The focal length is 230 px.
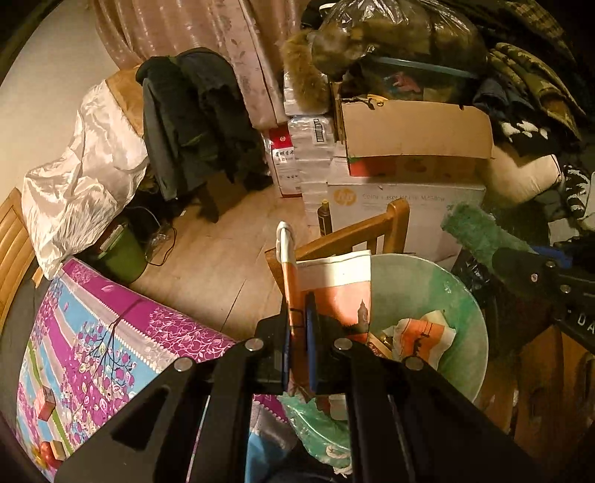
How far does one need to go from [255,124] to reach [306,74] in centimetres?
46.0

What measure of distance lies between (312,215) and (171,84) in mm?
935

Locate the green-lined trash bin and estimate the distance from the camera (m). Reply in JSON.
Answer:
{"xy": [461, 297], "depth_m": 0.234}

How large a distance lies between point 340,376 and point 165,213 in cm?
161.1

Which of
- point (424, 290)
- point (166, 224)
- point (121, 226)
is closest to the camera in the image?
point (424, 290)

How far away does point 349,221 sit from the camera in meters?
0.713

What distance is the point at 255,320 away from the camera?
34.46 inches

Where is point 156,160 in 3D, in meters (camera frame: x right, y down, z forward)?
(-0.678, -0.402, 0.865)

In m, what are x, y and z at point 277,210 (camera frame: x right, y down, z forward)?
(-0.127, -0.208, 1.331)

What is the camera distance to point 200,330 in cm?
30.5

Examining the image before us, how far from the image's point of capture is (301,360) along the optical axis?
9.7cm

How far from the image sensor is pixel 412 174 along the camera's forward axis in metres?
0.570

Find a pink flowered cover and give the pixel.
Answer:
(93, 334)

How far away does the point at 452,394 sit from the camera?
45mm

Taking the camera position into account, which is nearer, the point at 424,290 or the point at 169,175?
the point at 424,290

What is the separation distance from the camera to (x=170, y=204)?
140.2cm

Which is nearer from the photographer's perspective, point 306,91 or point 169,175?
point 306,91

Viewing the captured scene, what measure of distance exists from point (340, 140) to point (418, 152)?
0.440 meters

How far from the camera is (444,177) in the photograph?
54.7 centimetres
